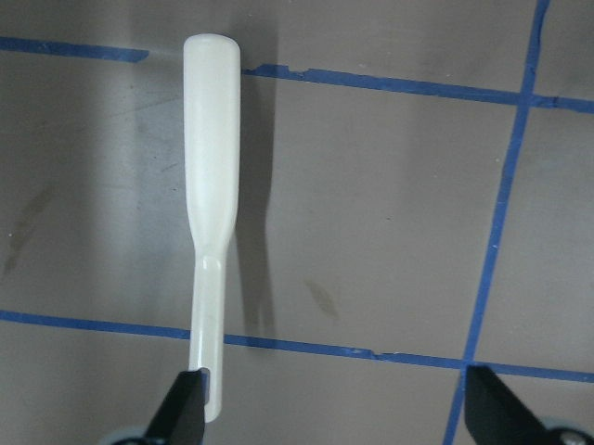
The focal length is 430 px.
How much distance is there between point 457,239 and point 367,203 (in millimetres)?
75

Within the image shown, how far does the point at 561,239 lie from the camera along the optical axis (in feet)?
1.08

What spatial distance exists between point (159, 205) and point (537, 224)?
0.937 ft

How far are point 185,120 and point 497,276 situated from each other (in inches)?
10.32

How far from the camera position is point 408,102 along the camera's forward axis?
30.7 cm

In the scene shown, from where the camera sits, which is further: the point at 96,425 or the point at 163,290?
the point at 96,425

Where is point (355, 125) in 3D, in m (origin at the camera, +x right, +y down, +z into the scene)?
(0.040, -0.070, 0.309)

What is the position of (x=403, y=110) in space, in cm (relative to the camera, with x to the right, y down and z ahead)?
(7.4, -8.0, 30.8)

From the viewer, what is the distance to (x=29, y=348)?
0.35m

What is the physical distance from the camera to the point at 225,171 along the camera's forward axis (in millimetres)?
302

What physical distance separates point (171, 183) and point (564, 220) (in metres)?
0.30

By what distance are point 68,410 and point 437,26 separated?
0.41m

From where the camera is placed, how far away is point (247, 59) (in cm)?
29.8

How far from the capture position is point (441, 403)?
357 mm

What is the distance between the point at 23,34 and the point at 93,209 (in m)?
0.13

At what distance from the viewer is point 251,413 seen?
356 mm

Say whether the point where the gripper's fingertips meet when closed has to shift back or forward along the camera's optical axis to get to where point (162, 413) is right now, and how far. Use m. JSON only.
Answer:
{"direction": "back", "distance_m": 0.043}

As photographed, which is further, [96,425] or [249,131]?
[96,425]

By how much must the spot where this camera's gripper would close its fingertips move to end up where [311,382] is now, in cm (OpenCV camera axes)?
(-0.2, 7.3, 19.2)

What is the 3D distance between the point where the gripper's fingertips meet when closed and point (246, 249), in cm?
17.6

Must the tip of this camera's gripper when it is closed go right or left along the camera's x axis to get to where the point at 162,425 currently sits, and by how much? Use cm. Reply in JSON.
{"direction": "left", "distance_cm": 4.7}

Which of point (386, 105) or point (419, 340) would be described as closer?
point (386, 105)

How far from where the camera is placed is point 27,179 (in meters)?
0.32

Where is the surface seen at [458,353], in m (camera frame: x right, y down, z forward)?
(0.129, 0.106, 0.349)

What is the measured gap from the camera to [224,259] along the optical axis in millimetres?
320
